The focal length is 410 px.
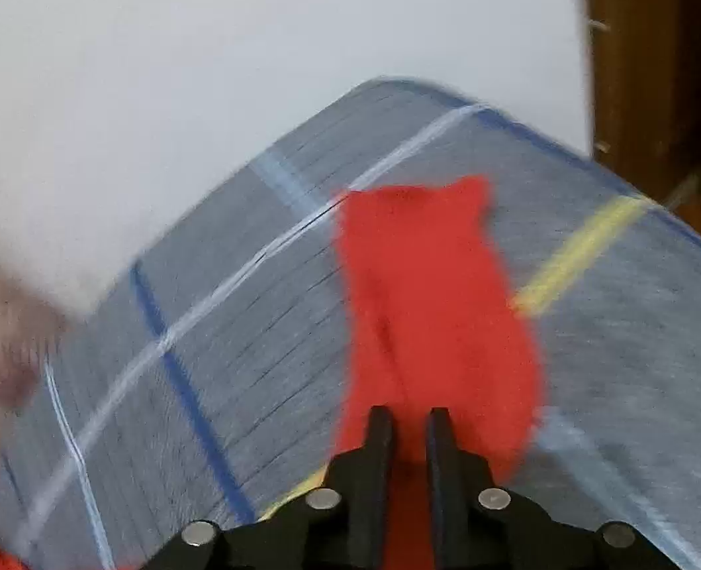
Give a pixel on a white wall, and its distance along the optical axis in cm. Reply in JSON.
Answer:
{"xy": [216, 32], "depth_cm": 18.8}

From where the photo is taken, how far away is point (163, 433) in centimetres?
17.0

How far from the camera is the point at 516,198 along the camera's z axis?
16.2 cm

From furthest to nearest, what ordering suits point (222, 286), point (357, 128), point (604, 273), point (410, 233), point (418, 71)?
point (418, 71)
point (357, 128)
point (222, 286)
point (410, 233)
point (604, 273)

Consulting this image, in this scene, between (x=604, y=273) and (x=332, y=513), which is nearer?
(x=332, y=513)

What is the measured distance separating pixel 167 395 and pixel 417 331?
12.5cm

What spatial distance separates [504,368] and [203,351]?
5.30 inches

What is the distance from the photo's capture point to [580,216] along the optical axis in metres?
0.144

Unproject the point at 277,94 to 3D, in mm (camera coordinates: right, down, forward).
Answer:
(-48, -117, 230)

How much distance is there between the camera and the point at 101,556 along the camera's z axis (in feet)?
0.493

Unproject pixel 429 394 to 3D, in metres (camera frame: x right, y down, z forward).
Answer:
(0.025, 0.036, 0.129)

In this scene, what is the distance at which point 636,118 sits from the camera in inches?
16.36

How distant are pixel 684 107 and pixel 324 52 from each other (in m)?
0.611

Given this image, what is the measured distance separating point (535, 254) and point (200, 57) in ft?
0.662

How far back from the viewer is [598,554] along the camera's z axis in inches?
2.05

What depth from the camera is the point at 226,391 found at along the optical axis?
0.551 feet

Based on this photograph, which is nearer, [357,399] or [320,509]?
[320,509]

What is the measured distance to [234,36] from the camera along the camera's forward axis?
19.5 centimetres
